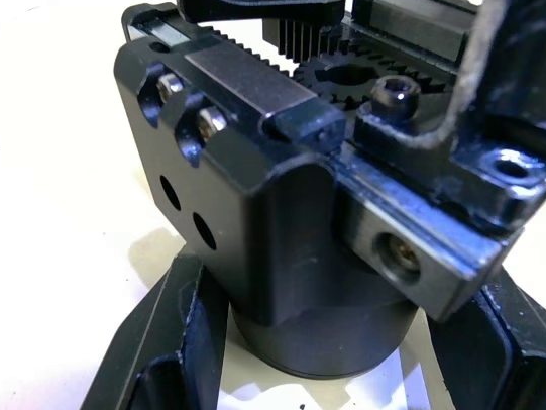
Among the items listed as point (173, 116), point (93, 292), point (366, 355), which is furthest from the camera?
point (93, 292)

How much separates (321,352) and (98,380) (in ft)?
0.131

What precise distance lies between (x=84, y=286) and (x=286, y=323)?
0.195ft

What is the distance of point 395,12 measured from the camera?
6.7 centimetres

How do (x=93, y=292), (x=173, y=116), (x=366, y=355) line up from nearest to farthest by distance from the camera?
(x=173, y=116), (x=366, y=355), (x=93, y=292)

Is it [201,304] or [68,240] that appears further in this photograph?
[68,240]

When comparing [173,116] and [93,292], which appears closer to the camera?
[173,116]

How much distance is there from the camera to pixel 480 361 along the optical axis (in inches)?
2.52

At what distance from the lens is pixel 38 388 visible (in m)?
0.086

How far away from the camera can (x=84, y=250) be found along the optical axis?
111 mm

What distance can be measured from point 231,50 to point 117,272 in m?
0.069

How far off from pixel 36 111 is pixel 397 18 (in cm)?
14.4

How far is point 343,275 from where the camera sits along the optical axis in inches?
2.39

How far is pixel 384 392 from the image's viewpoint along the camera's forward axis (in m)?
0.088

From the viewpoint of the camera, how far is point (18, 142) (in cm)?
14.3

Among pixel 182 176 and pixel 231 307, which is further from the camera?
pixel 231 307

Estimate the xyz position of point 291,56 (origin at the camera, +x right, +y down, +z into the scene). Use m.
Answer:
(0.004, -0.030, 0.081)

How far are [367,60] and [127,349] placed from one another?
6.0 cm

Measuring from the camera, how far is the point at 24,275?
0.105m

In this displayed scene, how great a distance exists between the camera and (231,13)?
75mm

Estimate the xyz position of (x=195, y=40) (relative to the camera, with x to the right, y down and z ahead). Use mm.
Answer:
(-13, -27, 68)

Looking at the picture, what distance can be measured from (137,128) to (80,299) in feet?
0.177

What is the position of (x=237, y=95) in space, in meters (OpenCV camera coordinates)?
(-0.005, -0.015, 0.056)
